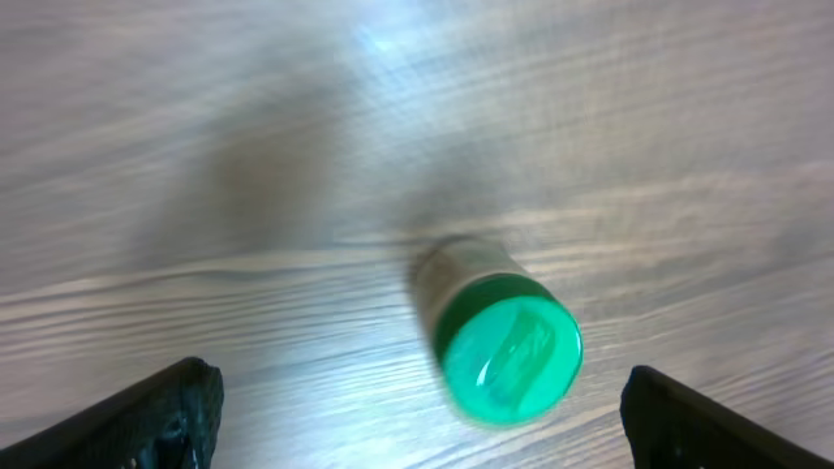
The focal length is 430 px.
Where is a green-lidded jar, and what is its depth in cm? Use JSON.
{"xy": [504, 336], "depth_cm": 18.4}
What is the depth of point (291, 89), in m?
0.22
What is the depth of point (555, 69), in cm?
24.2
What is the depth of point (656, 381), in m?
0.08
